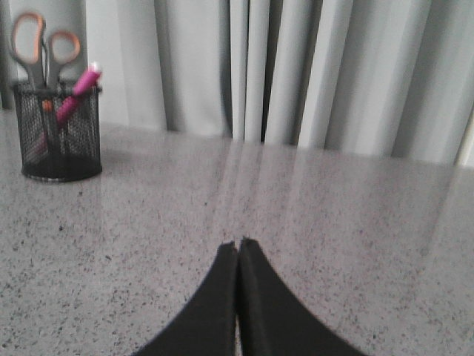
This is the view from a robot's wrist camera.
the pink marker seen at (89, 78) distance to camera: 40.6cm
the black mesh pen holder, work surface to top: 9.0cm
